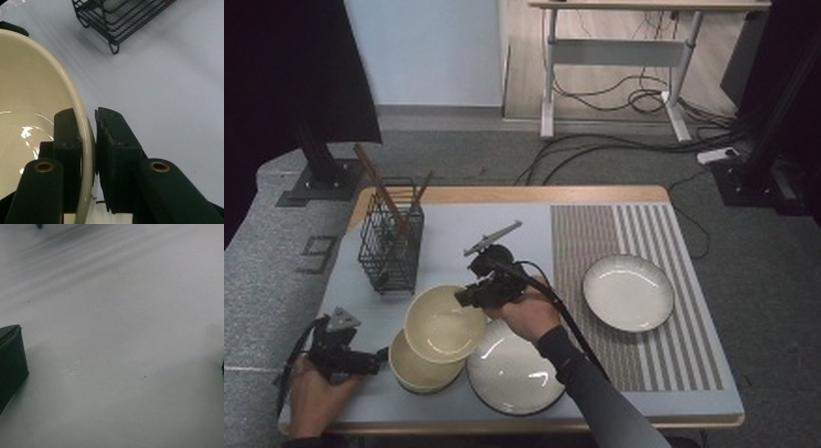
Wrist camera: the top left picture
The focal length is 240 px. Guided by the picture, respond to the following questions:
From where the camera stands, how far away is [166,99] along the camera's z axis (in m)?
0.276

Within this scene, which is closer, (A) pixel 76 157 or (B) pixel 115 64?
(A) pixel 76 157

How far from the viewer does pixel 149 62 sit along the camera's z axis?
0.978 ft

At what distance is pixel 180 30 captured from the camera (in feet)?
1.029

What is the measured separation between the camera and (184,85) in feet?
0.924

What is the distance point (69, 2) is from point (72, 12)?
0.074 ft

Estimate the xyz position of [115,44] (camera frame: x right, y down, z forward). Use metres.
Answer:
(0.002, -0.078, 0.286)

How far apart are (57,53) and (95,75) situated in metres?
0.065

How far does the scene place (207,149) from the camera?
0.251 m

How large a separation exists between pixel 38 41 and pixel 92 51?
8.3cm

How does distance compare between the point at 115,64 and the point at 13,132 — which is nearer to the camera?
the point at 13,132

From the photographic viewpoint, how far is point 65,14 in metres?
0.344

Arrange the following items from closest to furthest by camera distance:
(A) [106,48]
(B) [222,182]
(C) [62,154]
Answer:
(C) [62,154], (B) [222,182], (A) [106,48]

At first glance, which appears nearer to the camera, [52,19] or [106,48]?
[106,48]

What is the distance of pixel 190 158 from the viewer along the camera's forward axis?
24.8 centimetres

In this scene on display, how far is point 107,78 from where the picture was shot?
29.3 cm

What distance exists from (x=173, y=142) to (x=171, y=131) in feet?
0.039

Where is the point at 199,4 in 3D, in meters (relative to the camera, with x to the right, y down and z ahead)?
(0.106, -0.134, 0.328)

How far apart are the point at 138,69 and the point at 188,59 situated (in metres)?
0.056

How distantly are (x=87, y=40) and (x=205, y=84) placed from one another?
0.499 feet

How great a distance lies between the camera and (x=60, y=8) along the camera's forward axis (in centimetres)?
35.1

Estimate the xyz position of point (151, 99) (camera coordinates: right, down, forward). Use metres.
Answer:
(0.042, -0.013, 0.277)

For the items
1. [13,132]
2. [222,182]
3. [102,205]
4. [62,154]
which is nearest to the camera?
[62,154]
